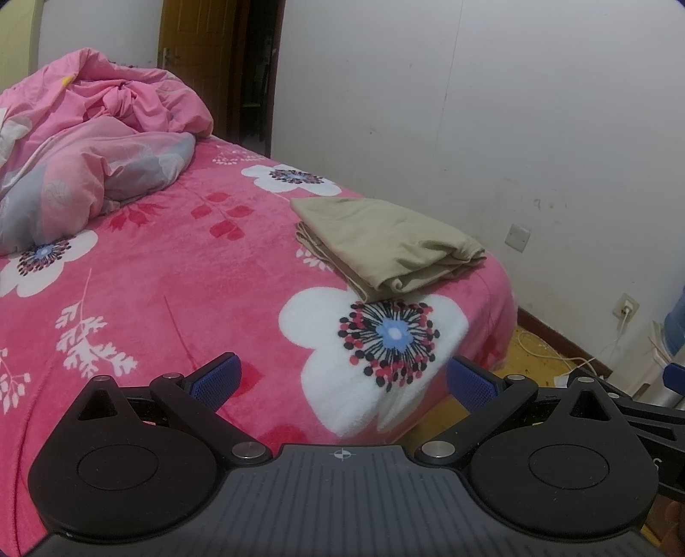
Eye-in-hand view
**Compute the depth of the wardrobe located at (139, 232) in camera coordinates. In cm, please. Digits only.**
not visible

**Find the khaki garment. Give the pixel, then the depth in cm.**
(387, 244), 40.3 cm

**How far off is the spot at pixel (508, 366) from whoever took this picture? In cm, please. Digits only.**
99.1

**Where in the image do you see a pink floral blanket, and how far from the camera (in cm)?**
(171, 309), 33.1 cm

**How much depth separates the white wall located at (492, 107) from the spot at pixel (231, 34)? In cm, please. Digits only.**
99.1

